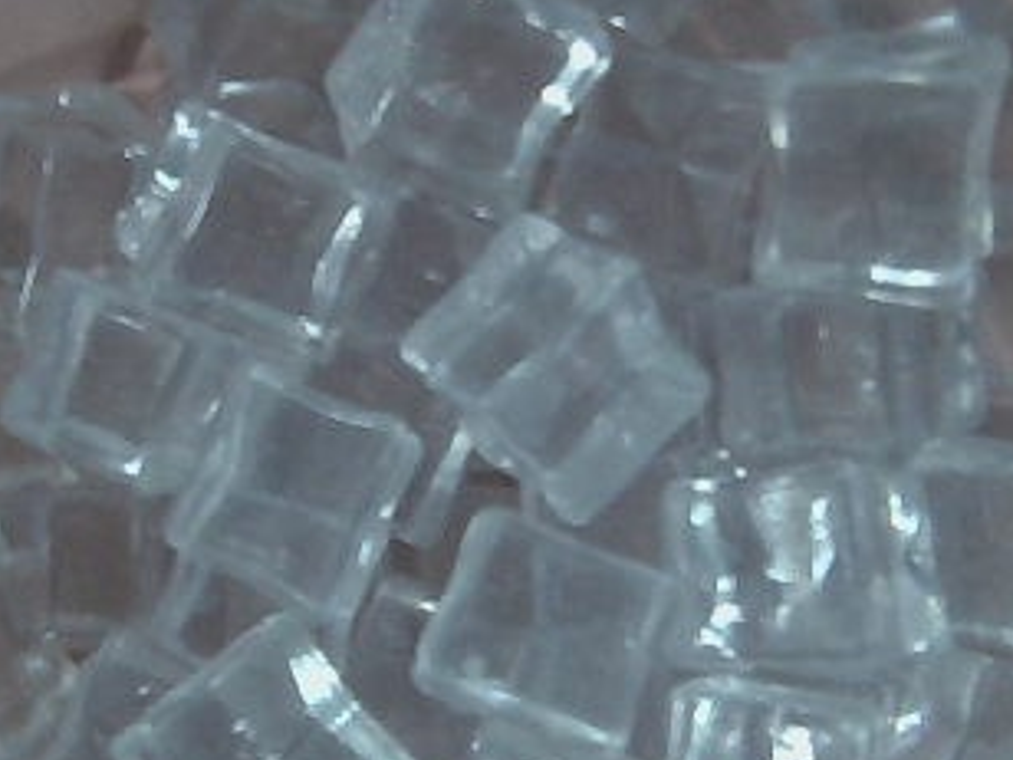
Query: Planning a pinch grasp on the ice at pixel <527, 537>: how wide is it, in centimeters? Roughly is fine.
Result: ~2 centimeters.
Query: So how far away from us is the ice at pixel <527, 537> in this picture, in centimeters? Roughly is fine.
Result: ~16 centimeters.
